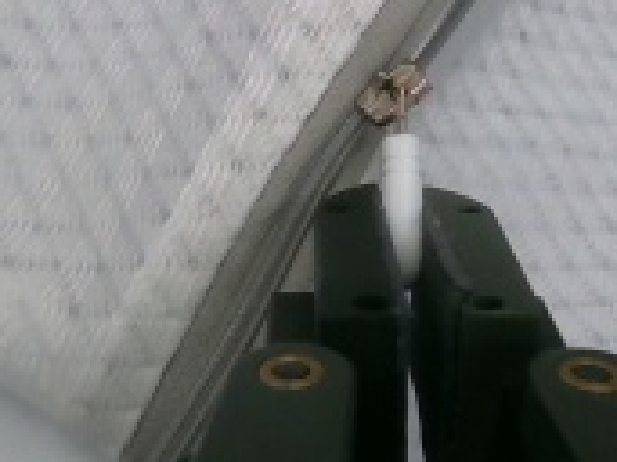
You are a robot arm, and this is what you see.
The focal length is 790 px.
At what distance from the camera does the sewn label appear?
I'd need a view that shows the sewn label, and this one doesn't.
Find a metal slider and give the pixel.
[391, 95]
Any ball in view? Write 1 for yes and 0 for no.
0
